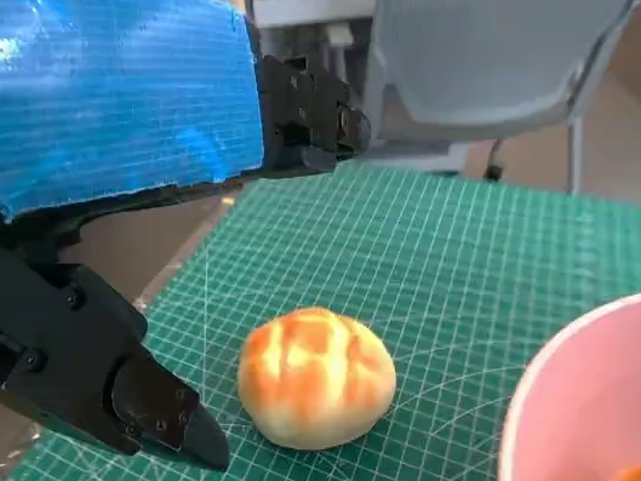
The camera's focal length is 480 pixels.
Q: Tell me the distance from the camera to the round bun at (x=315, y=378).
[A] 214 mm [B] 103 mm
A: [A]
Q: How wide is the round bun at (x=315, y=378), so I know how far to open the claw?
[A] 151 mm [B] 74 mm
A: [B]
